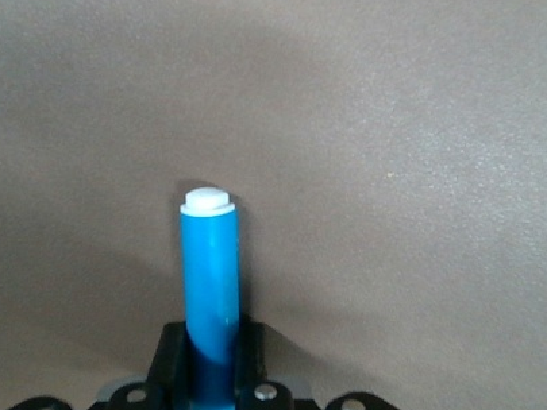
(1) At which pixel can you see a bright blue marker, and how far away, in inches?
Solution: (210, 289), 5.6 in
